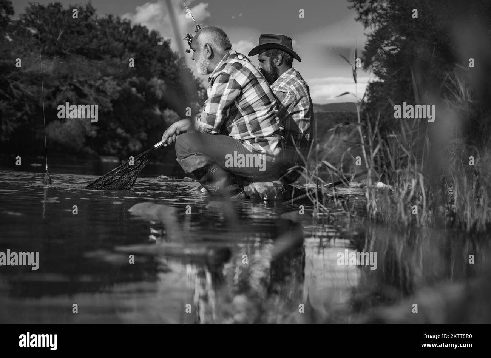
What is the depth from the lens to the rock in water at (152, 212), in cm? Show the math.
Edges: (128, 209), (176, 216)
Physical size parallel to the image plane: about 37.1 cm
Size in the image = sqrt((176 - 128)^2 + (216 - 209)^2) = 49 px
Focal length: about 590 px
Depth = focal length * physical size / size in the image = 590 * 37.1 / 49 = 446.7 cm
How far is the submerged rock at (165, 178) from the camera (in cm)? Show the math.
Edges: (157, 176), (172, 179)
Physical size parallel to the image plane: about 25.3 cm
Size in the image = sqrt((172 - 157)^2 + (179 - 176)^2) = 15 px
Depth = focal length * physical size / size in the image = 590 * 25.3 / 15 = 995.1 cm
